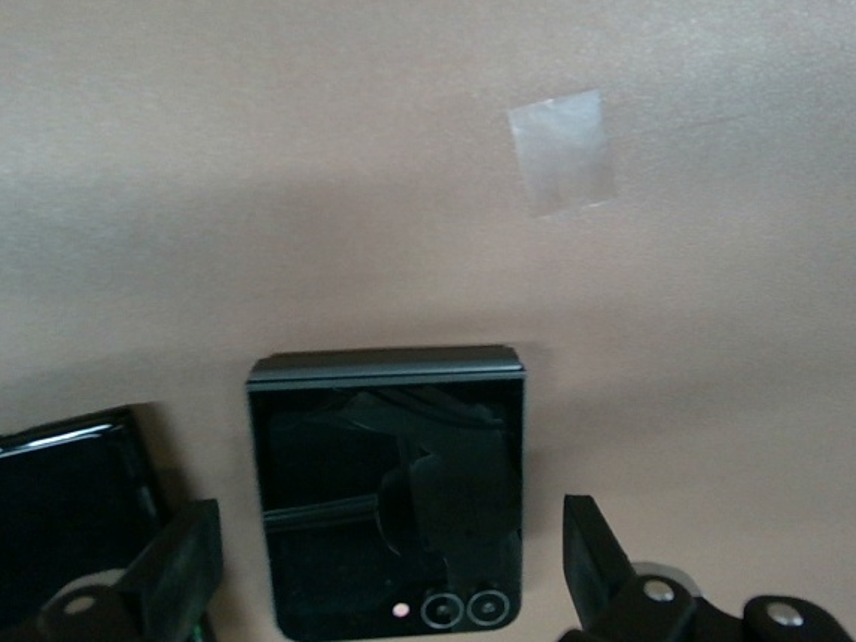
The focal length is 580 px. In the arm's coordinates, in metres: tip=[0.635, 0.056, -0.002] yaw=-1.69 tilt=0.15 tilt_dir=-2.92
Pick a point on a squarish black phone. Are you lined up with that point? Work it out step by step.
Squarish black phone: at (386, 490)
Where the gripper would land: (394, 508)
Error right in the picture ≈ -0.001 m
Error up in the picture ≈ 0.011 m
Picture right, in the arm's axes = (cos(yaw), sin(yaw)) = (cos(-1.69), sin(-1.69)) = (-0.119, -0.993)
Picture up, in the arm's axes = (-sin(yaw), cos(yaw)) = (0.993, -0.119)
Move = error right · picture right + error up · picture up = -0.001 · (-0.119, -0.993) + 0.011 · (0.993, -0.119) = (0.011, 0.000) m
Target = tip + move = (0.635, 0.056) + (0.011, 0.000) = (0.646, 0.056) m
Length of the move = √(0.011² + 0.000²) = 0.011 m
Lined up (within 0.02 m)? 0.011 < 0.02, so yes
